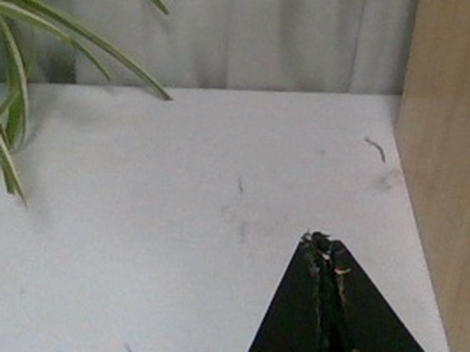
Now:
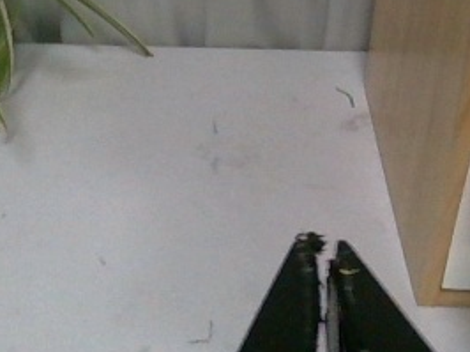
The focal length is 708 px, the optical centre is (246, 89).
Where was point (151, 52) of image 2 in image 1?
[170, 95]
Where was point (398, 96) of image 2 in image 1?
[440, 166]
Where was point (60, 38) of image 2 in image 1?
[75, 78]
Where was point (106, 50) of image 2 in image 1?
[123, 92]
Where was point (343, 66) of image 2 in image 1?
[373, 112]
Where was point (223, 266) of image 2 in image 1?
out of view
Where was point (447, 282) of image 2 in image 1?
out of view
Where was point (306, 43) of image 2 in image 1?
[332, 86]
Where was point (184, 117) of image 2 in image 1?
[208, 172]
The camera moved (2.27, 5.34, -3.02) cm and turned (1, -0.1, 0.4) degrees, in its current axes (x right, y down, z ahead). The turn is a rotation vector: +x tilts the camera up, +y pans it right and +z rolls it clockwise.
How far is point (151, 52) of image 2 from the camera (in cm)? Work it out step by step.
Same point in image 1: (170, 95)
Lens distortion: small
Corrected for the turn = (170, 95) rotated by (-1, 0.1, -0.4) degrees = (171, 108)
Parallax in y = 108 − 52 = 56 px
Pixels from centre = 108 − 89 = 19 px
Depth = (focal length × move down − pixels from centre × move ahead) ÷ parallax = (708 × 5.34 − 19 × (-3.02)) ÷ 56 = (3780.72 − (-57.38)) ÷ 56 = 3838.1 ÷ 56 = 68.5 cm
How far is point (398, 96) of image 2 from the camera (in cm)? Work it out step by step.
Same point in image 1: (440, 166)
Lens distortion: small
Corrected for the turn = (440, 166) rotated by (-1, 0.1, -0.4) degrees = (442, 177)
Parallax in y = 177 − 96 = 81 px
Pixels from centre = 177 − 89 = 88 px
Depth = (focal length × move down − pixels from centre × move ahead) ÷ parallax = (708 × 5.34 − 88 × (-3.02)) ÷ 81 = (3780.72 − (-265.76)) ÷ 81 = 4046.48 ÷ 81 = 50.0 cm
